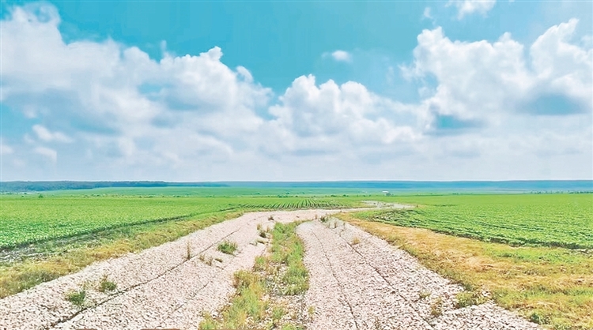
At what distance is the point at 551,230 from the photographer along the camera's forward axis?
44.1m

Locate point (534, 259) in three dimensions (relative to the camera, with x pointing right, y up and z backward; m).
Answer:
(15.99, -6.36, -27.80)

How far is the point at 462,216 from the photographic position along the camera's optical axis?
227ft

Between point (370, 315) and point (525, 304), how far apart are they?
7.80 metres

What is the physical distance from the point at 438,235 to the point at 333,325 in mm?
25715

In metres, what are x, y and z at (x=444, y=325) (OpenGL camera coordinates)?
(6.94, -7.53, -19.34)

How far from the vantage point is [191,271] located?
3141 cm

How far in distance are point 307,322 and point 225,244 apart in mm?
20813

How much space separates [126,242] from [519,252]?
32.1 m

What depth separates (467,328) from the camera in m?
18.4

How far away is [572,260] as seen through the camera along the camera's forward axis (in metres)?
27.3

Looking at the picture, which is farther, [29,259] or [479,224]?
[479,224]

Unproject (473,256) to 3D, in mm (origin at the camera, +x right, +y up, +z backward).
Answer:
(12994, -6773, -30375)

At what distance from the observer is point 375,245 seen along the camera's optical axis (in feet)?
133

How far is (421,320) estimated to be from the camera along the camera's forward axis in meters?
20.8

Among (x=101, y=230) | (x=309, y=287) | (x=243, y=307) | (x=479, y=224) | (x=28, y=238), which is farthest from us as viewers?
(x=479, y=224)

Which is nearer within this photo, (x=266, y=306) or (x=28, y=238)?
(x=266, y=306)

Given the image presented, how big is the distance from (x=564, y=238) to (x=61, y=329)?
40066 mm

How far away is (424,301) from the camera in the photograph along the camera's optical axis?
75.2ft

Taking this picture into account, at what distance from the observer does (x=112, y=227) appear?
154 feet

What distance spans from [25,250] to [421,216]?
58.8 meters

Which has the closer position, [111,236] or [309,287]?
[309,287]

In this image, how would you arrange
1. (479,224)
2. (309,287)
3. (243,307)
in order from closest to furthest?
(243,307)
(309,287)
(479,224)
